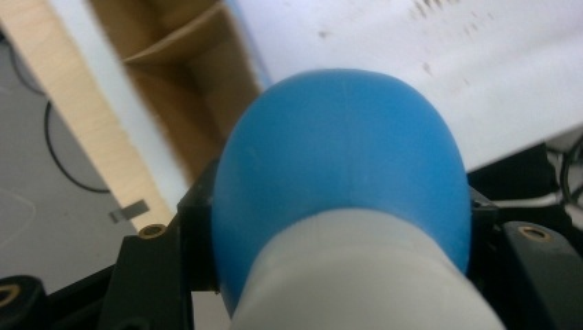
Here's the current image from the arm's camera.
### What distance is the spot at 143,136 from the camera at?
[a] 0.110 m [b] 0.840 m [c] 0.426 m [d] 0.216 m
c

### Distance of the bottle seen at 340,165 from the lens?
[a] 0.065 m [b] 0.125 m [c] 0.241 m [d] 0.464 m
a

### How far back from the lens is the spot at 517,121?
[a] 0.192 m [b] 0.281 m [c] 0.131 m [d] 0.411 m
d

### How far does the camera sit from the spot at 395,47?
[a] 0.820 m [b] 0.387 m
b

